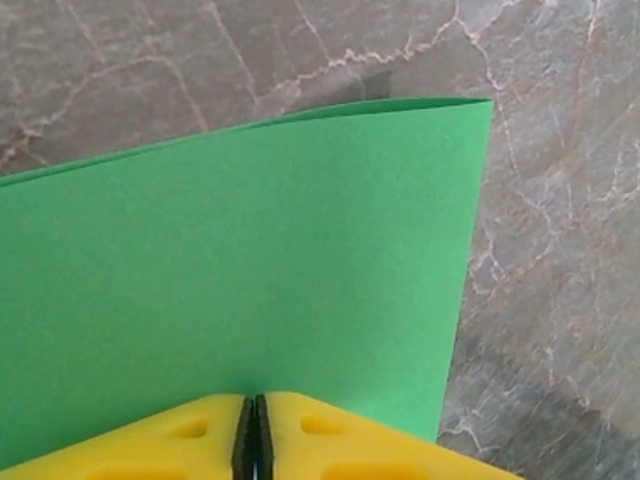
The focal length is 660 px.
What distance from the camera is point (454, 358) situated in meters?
0.124

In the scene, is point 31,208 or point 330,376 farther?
point 330,376

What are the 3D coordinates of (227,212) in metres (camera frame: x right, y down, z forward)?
(-0.011, -0.003, 0.077)

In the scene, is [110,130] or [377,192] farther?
[377,192]

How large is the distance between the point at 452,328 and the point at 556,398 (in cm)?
5.7

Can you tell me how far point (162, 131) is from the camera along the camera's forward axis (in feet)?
0.229

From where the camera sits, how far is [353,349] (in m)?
0.101

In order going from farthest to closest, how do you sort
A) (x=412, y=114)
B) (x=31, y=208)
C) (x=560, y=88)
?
(x=560, y=88), (x=412, y=114), (x=31, y=208)

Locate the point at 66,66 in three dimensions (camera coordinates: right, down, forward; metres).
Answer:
(-0.024, -0.017, 0.060)

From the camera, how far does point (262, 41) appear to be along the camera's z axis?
0.240 ft

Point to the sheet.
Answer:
(101, 276)

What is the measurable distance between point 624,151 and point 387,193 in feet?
0.218

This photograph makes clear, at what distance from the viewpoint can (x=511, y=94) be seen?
0.106 m

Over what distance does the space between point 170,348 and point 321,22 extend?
0.043m

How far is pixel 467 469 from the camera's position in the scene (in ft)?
0.234

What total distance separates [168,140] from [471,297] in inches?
2.70

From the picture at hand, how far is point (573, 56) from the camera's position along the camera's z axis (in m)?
0.112

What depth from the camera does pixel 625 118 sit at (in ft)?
0.428
